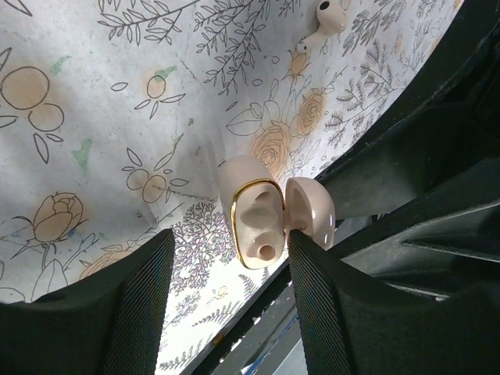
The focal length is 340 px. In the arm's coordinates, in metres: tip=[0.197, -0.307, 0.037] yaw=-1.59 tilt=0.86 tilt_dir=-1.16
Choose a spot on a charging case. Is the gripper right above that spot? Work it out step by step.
Charging case: pixel (260, 222)
Going straight down, the gripper lands at: (232, 233)
Gap right in the image ≈ 0.010 m
Gap up in the image ≈ 0.004 m
Image right, in the arm's axes = (cos(yaw), sin(yaw)) = (cos(-1.59), sin(-1.59)) = (-0.019, -1.000)
Image up, in the arm's axes = (-sin(yaw), cos(yaw)) = (1.000, -0.019)
Move = gap right × image right + gap up × image up = 0.010 × (-0.019, -1.000) + 0.004 × (1.000, -0.019) = (0.004, -0.010) m
New position = tip + move = (0.197, -0.307) + (0.004, -0.010) = (0.201, -0.317) m
Distance to move = √(0.004² + (-0.010)²) = 0.011 m
Lined up (within 0.02 m)? 0.011 < 0.02, so yes
